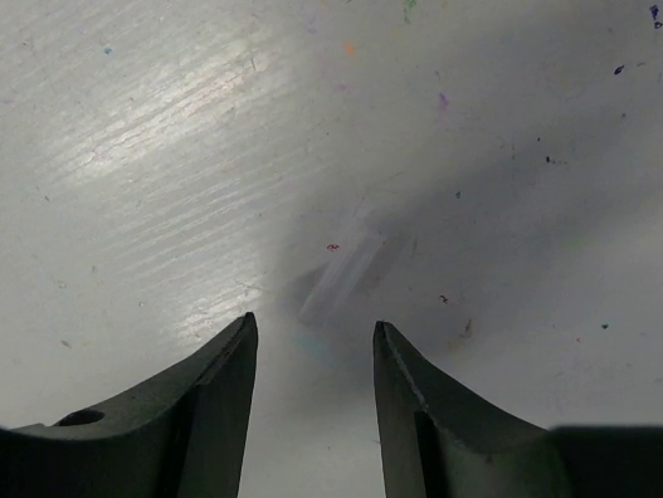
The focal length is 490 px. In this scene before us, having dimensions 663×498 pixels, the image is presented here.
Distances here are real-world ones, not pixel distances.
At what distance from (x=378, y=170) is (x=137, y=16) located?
0.085 m

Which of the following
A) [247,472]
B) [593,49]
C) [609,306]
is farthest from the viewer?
[247,472]

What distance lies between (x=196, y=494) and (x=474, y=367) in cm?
12.0

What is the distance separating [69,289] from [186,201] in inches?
2.25

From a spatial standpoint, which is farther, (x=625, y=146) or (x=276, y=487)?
(x=276, y=487)

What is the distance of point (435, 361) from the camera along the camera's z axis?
178mm

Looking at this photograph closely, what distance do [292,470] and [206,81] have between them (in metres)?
0.150

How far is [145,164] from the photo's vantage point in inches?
6.39

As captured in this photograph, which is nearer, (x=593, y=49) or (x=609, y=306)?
(x=593, y=49)

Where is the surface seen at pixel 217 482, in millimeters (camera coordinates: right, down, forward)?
(-23, 48, 99)

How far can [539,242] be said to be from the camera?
6.39 inches

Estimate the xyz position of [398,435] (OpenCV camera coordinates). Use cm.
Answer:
(1.2, 3.5, 9.0)

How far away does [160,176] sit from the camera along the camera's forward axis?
0.163 metres

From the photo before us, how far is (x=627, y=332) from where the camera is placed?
0.170 m

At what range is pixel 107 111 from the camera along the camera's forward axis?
0.518 ft

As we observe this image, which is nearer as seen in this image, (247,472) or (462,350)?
(462,350)

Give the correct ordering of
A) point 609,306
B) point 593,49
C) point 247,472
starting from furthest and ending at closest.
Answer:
1. point 247,472
2. point 609,306
3. point 593,49

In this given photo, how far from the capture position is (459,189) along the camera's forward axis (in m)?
0.159

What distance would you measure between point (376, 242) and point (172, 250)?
0.230 ft

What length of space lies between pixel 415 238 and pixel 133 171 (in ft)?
0.313

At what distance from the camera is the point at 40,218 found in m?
0.170

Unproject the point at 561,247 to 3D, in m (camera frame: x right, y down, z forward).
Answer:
(0.076, -0.001, 0.162)

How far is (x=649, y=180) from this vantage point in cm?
15.4
